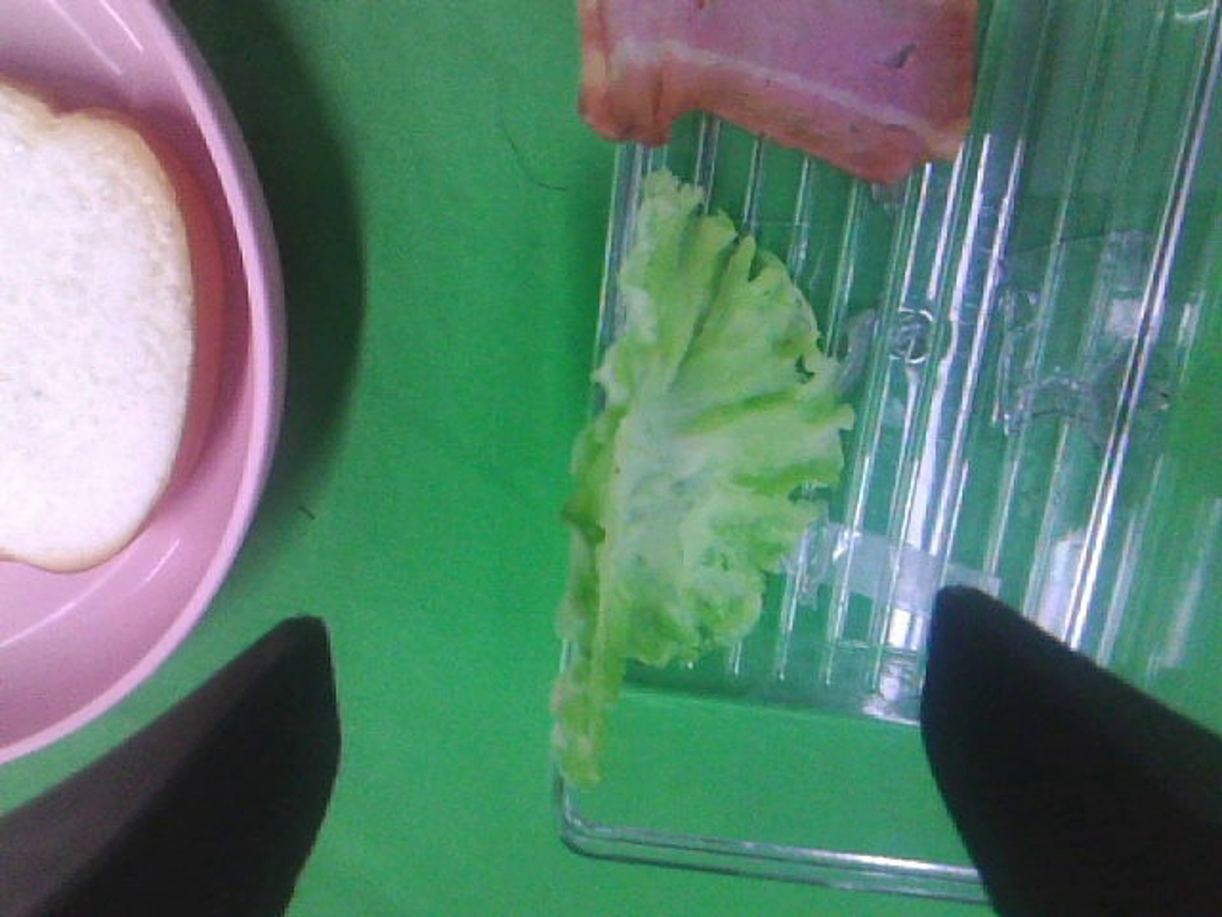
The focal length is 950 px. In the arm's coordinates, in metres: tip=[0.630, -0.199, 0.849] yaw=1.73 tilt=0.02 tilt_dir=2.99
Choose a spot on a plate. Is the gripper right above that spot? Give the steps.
Plate: pixel (86, 635)
Going straight down, the gripper lands at: (607, 583)
Error right in the picture ≈ -0.116 m
Error up in the picture ≈ -0.050 m
Picture right, in the arm's axes = (cos(yaw), sin(yaw)) = (cos(1.73), sin(1.73)) = (-0.159, 0.987)
Picture up, in the arm's axes = (-sin(yaw), cos(yaw)) = (-0.987, -0.159)
Move = error right × picture right + error up × picture up = -0.116 × (-0.159, 0.987) + (-0.050) × (-0.987, -0.159) = (0.068, -0.107) m
Goal = tip + move = (0.630, -0.199) + (0.068, -0.107) = (0.698, -0.306) m
Length of the move = √(0.068² + (-0.107)²) = 0.127 m
Lined up (within 0.02 m)? 0.127 ≥ 0.02, so no
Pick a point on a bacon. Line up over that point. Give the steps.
Bacon: pixel (860, 85)
Going straight down, the gripper lands at: (607, 583)
Error right in the picture ≈ 0.051 m
Error up in the picture ≈ 0.070 m
Picture right, in the arm's axes = (cos(yaw), sin(yaw)) = (cos(1.73), sin(1.73)) = (-0.159, 0.987)
Picture up, in the arm's axes = (-sin(yaw), cos(yaw)) = (-0.987, -0.159)
Move = error right × picture right + error up × picture up = 0.051 × (-0.159, 0.987) + 0.070 × (-0.987, -0.159) = (-0.077, 0.039) m
Goal = tip + move = (0.630, -0.199) + (-0.077, 0.039) = (0.553, -0.160) m
Length of the move = √((-0.077)² + 0.039²) = 0.086 m
Lined up to begin with (within 0.02 m)? 0.086 ≥ 0.02, so no
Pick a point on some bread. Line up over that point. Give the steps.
Bread: pixel (100, 266)
Going straight down, the gripper lands at: (607, 583)
Error right in the picture ≈ -0.097 m
Error up in the picture ≈ 0.035 m
Picture right, in the arm's axes = (cos(yaw), sin(yaw)) = (cos(1.73), sin(1.73)) = (-0.159, 0.987)
Picture up, in the arm's axes = (-sin(yaw), cos(yaw)) = (-0.987, -0.159)
Move = error right × picture right + error up × picture up = -0.097 × (-0.159, 0.987) + 0.035 × (-0.987, -0.159) = (-0.019, -0.101) m
Goal = tip + move = (0.630, -0.199) + (-0.019, -0.101) = (0.611, -0.300) m
Length of the move = √((-0.019)² + (-0.101)²) = 0.103 m
Lined up to begin with (within 0.02 m)? 0.103 ≥ 0.02, so no
